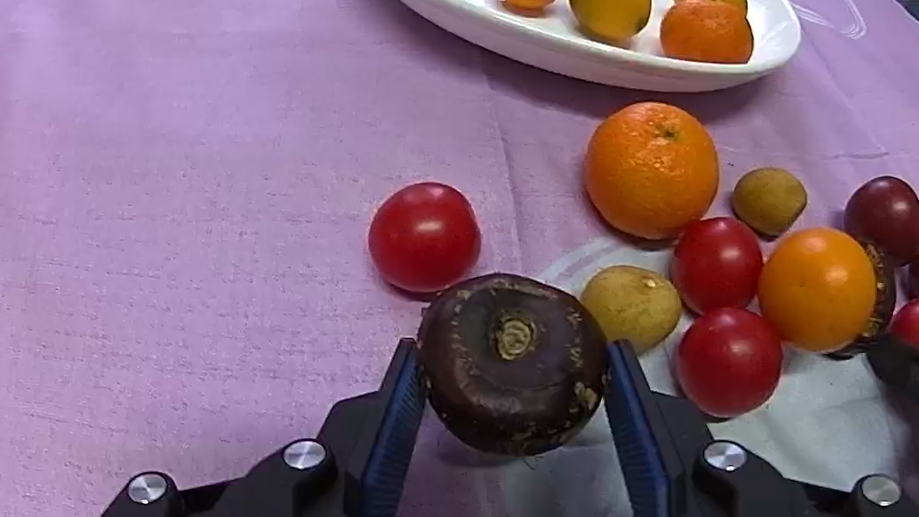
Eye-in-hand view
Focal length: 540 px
Input: Point to a white oval plate.
Output: (x=696, y=76)
